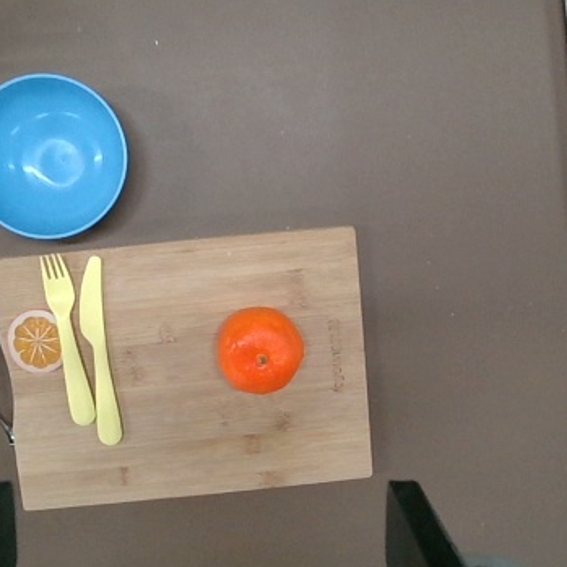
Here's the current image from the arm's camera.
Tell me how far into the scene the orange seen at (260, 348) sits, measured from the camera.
0.517 metres
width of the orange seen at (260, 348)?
0.072 metres
